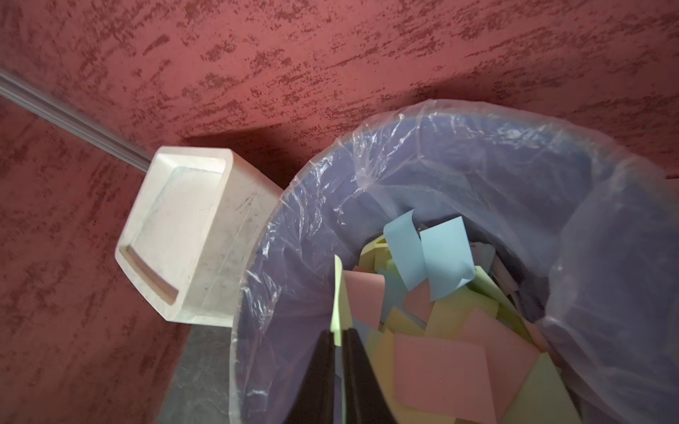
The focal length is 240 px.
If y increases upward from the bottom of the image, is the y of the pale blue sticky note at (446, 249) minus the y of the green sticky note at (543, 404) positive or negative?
Positive
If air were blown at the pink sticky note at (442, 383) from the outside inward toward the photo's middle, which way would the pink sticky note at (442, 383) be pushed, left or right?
Left
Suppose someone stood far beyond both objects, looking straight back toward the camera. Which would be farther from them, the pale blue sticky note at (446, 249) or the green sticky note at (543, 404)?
The green sticky note
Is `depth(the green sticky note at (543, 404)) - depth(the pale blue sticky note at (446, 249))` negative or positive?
Negative
